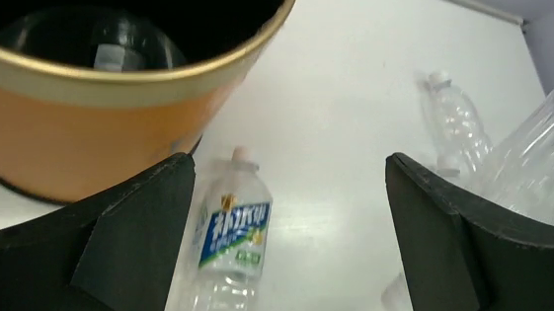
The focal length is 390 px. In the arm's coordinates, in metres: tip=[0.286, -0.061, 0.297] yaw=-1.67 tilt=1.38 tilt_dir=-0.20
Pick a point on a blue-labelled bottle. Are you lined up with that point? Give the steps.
Blue-labelled bottle: at (228, 245)
Where the gripper would land, going straight down: (167, 247)
Gap right in the image: about 0.044 m
Gap up in the image: about -0.003 m
Image right, in the arm's axes = (cos(yaw), sin(yaw)) = (cos(-1.67), sin(-1.67)) = (-0.099, -0.995)
Image up, in the arm's axes = (-sin(yaw), cos(yaw)) = (0.995, -0.099)
Move = gap right * image right + gap up * image up = 0.044 * (-0.099, -0.995) + (-0.003) * (0.995, -0.099) = (-0.007, -0.043) m
New position = tip + move = (0.286, -0.061) + (-0.007, -0.043) = (0.279, -0.104) m
Length of the move = sqrt((-0.007)^2 + (-0.043)^2) = 0.044 m
Lined up (within 0.02 m)? 0.044 >= 0.02, so no
